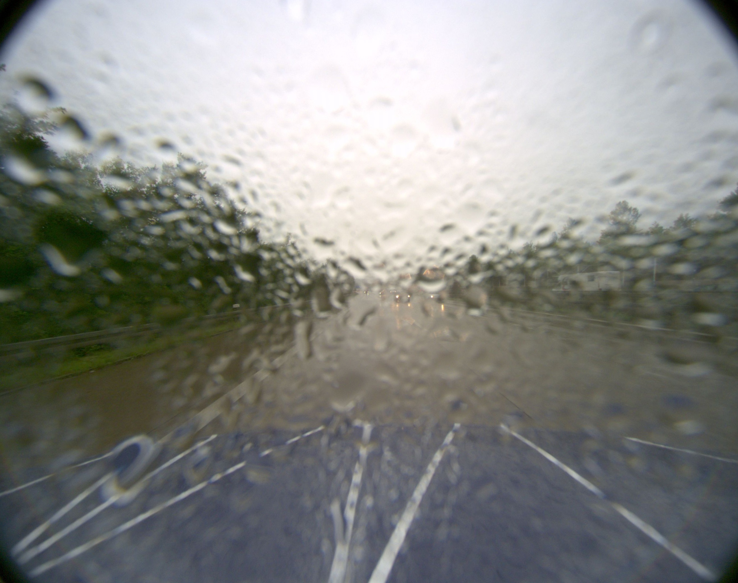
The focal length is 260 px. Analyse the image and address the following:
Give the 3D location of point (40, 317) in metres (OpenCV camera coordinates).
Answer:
(-12.14, 0.86, 9.53)

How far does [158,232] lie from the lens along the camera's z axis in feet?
42.1

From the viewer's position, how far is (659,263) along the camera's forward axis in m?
32.2

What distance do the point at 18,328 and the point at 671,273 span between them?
172 feet

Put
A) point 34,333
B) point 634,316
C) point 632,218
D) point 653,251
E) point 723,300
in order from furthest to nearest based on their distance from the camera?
1. point 632,218
2. point 653,251
3. point 634,316
4. point 723,300
5. point 34,333

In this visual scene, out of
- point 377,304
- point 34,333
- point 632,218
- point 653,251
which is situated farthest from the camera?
point 632,218

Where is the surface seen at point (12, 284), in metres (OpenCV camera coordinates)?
(-11.20, -0.32, 8.12)

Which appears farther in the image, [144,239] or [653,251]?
[653,251]

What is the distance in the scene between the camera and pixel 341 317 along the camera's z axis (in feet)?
52.4

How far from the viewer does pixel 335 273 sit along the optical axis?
6888cm

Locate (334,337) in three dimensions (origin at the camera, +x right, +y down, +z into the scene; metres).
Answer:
(-1.28, 1.55, 9.26)

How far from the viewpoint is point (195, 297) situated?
15.4m

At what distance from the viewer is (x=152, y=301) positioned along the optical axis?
12.3m

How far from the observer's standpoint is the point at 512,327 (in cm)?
991

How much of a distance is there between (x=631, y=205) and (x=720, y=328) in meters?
69.6

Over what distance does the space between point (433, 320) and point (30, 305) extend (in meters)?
15.6

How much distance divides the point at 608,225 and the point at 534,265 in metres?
19.2

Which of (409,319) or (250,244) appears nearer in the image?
(409,319)

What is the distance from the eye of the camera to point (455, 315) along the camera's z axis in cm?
1511

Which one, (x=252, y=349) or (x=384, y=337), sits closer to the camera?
(x=252, y=349)

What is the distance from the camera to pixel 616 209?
57.1m

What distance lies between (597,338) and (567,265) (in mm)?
51011

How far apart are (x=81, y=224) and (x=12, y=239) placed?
187 centimetres
